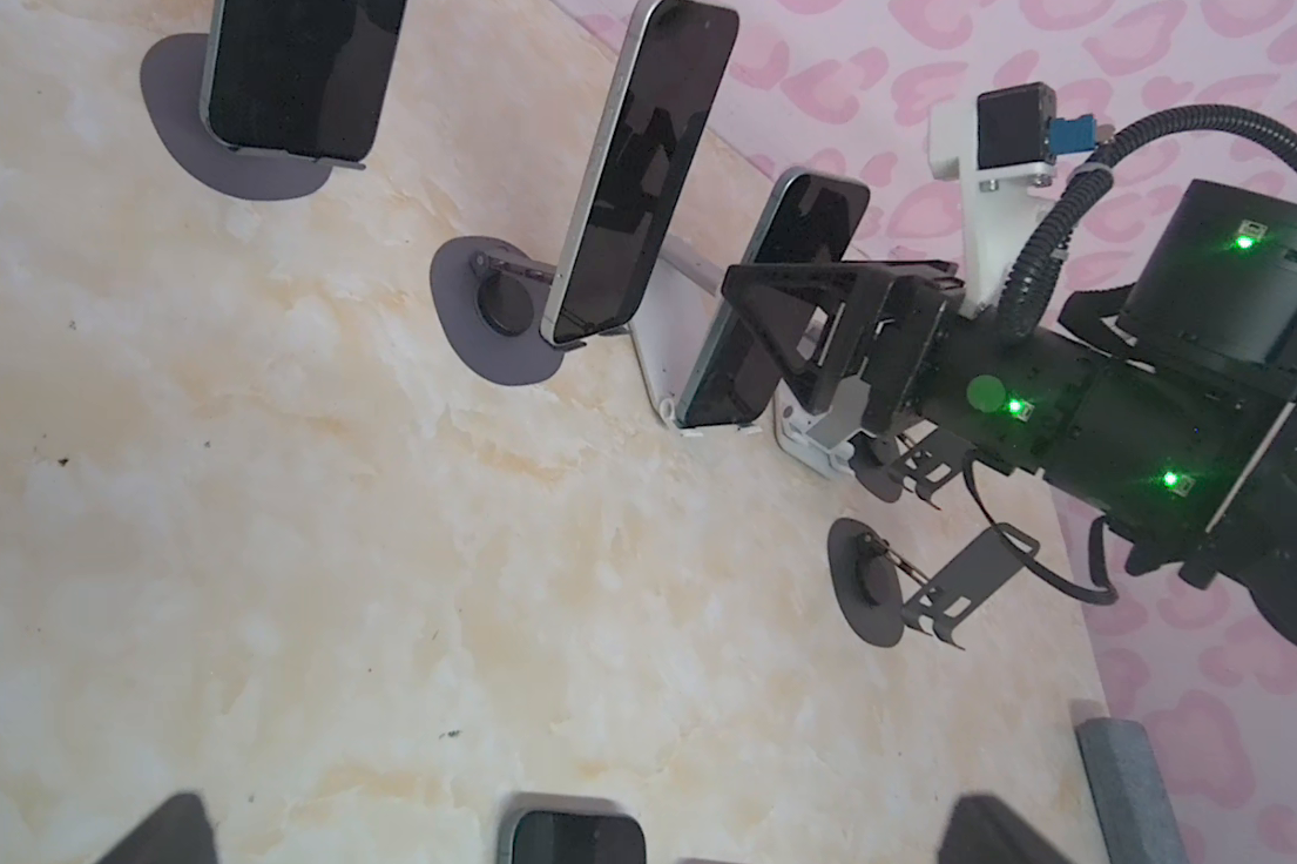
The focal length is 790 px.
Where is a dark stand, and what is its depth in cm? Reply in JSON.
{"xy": [491, 285], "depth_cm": 41.8}
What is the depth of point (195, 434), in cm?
29.7
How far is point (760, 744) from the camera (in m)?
0.422
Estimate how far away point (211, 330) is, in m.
0.316
